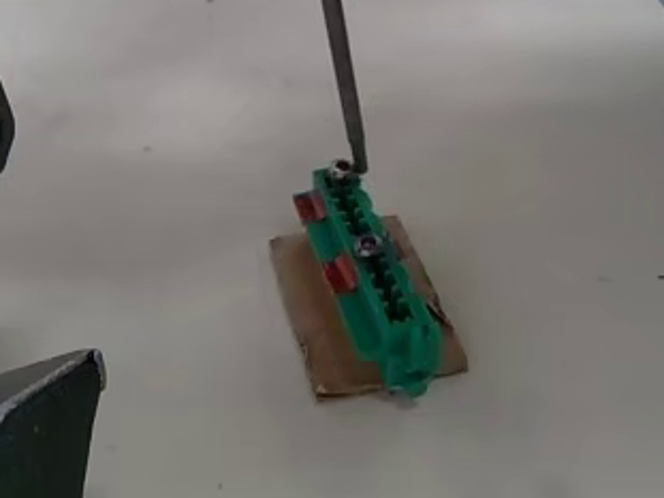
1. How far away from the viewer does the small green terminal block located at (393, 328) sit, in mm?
143mm.
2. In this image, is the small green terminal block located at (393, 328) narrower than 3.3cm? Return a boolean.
True
